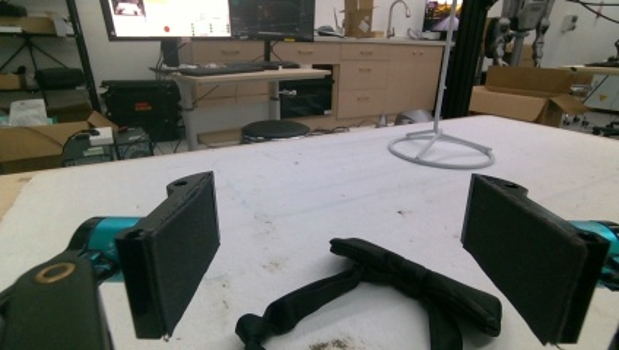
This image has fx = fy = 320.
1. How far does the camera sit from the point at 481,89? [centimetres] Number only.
213.7
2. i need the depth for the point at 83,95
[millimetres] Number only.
2441
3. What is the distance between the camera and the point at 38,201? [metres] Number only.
0.288
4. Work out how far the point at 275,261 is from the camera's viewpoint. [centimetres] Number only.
21.4
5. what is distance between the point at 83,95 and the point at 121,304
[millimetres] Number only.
2884
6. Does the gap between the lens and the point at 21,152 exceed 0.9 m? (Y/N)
Y.
